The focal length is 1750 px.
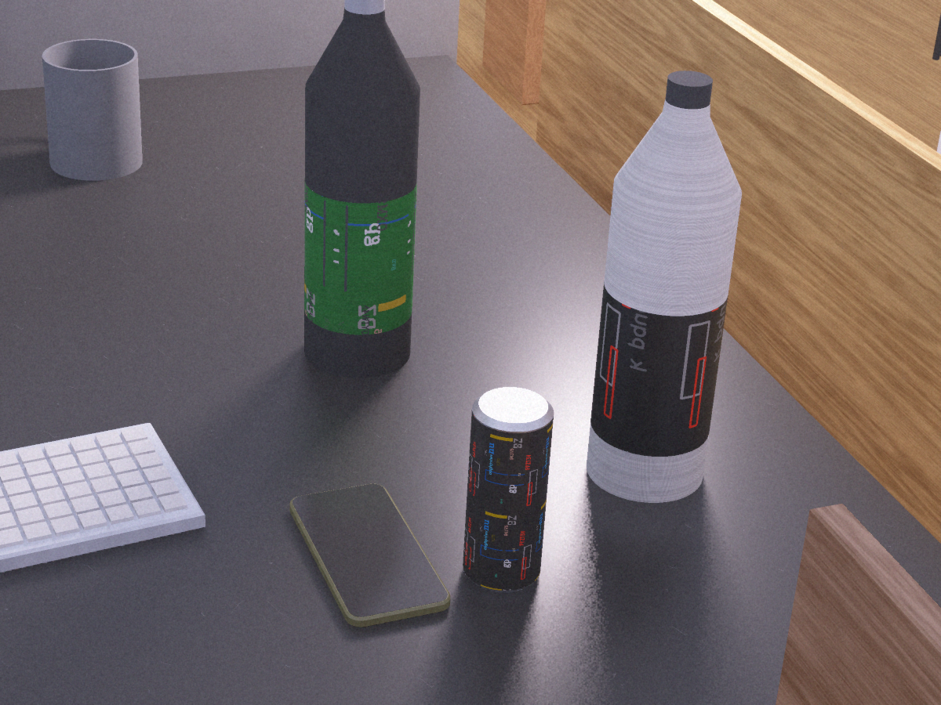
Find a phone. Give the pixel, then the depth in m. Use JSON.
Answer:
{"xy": [368, 555], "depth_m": 1.191}

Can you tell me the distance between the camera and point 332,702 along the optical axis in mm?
1071

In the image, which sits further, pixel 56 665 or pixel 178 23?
pixel 178 23

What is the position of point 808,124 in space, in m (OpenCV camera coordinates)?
(0.309, -0.208, 1.597)

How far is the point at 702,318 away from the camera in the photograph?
121.1cm

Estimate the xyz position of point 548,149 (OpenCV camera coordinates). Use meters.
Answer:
(0.097, -0.254, 2.183)

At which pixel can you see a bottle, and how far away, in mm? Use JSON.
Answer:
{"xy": [360, 199], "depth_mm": 1338}

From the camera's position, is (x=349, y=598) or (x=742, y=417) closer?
(x=349, y=598)

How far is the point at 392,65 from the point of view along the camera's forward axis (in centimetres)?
131.0

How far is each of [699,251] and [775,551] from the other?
22.3 cm

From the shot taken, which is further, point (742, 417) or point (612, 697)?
point (742, 417)

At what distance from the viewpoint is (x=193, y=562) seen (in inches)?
46.79

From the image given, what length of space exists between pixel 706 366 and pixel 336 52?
363 millimetres

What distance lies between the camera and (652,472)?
4.154 ft

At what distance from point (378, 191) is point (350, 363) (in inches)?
5.98

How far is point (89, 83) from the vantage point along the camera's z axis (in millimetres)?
1677

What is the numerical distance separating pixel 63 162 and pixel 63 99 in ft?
0.223

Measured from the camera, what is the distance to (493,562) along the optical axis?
1160mm

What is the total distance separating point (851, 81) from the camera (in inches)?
162.12
